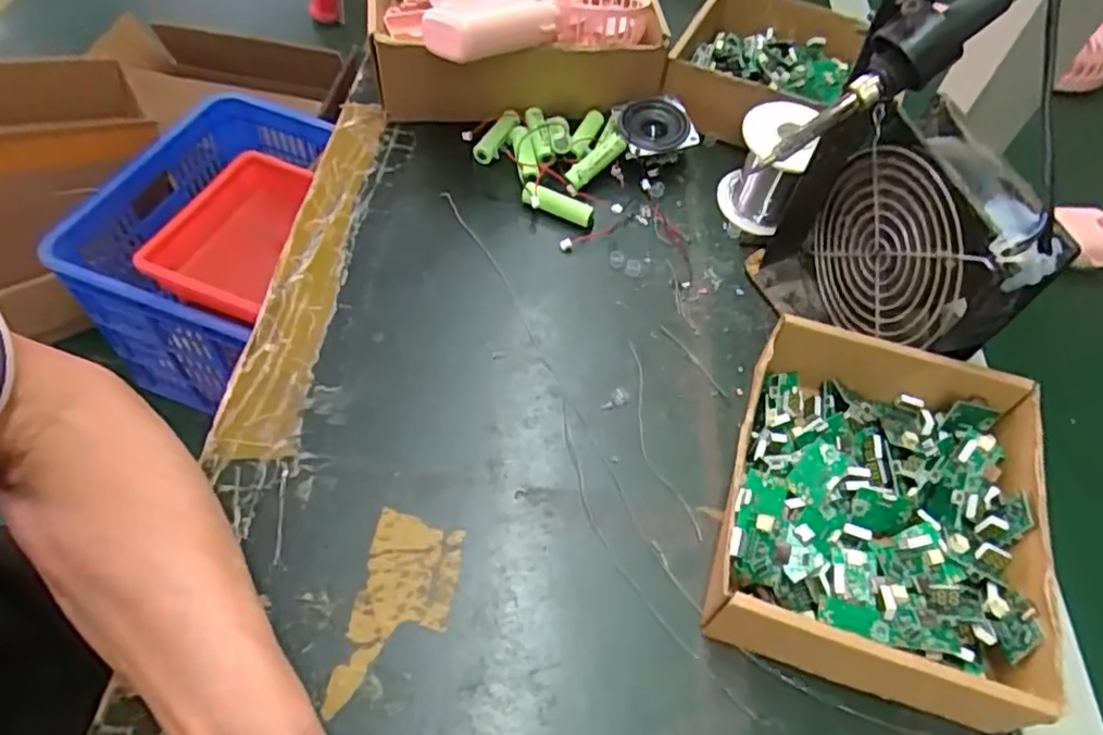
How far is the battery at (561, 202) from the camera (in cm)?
47.6
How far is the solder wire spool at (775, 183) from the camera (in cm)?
47.2
